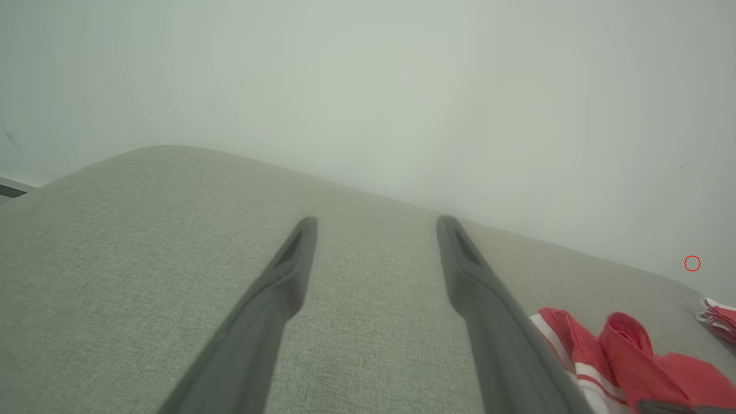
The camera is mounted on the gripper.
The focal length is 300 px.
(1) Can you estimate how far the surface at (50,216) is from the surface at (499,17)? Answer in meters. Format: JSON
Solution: {"estimate_m": 0.675}
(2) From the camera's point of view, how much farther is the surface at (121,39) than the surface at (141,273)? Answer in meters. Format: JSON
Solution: {"estimate_m": 0.314}
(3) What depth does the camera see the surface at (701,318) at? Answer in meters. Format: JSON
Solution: {"estimate_m": 0.408}
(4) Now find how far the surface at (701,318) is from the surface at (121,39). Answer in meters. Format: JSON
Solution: {"estimate_m": 1.090}
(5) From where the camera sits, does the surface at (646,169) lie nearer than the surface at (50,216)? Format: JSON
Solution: {"estimate": false}
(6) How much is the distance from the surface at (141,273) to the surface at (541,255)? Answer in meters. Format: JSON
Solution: {"estimate_m": 0.501}
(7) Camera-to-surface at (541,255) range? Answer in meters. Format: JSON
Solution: {"estimate_m": 0.452}
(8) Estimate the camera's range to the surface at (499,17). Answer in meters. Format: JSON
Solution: {"estimate_m": 0.518}
